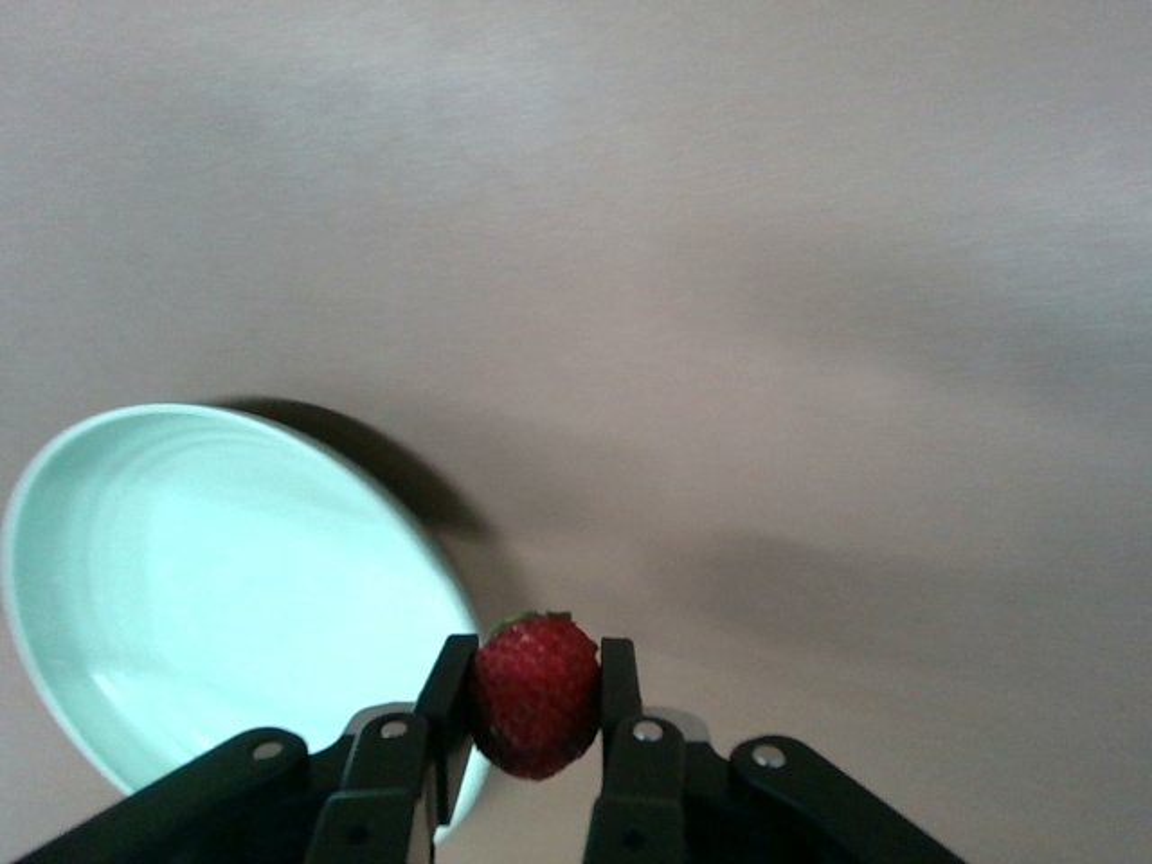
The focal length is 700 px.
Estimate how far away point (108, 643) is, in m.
0.289
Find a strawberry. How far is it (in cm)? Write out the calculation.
Location: (535, 695)
Edge pixels: (531, 615), (540, 780)
Size in the image = sqrt((540 - 531)^2 + (780 - 615)^2) = 165 px
True size ≈ 3.1 cm
Distance from the camera = focal length * true size / size in the image = 700 * 3.1 / 165 = 13.2 cm
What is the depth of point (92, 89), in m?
0.221
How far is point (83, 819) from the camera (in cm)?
35.1
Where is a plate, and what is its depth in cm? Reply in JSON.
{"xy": [108, 594], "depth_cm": 28.2}
